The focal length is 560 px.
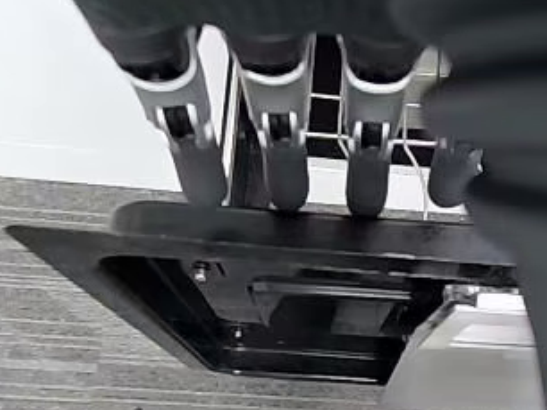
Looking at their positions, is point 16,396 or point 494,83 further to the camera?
point 16,396

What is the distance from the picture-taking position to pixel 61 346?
30.91 inches

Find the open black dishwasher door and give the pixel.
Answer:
(272, 283)

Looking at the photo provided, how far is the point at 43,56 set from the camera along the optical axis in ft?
2.14

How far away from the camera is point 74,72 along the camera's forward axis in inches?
26.39

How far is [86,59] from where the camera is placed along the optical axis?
648mm

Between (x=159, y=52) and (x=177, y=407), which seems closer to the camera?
(x=159, y=52)

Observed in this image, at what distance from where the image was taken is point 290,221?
172mm

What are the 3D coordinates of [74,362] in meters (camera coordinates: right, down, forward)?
(-0.264, 0.213, 0.773)

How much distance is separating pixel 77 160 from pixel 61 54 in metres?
0.22

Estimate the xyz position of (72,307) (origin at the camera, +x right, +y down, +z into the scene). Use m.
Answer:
(-0.271, 0.144, 0.809)

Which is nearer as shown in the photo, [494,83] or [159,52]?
[494,83]

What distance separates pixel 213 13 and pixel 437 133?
0.118 feet

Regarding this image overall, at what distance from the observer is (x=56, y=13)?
593 millimetres

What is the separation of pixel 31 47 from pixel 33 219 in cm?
30.8

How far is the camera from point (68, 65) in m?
0.66

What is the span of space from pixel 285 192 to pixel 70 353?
702mm

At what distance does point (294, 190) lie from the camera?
16.5cm
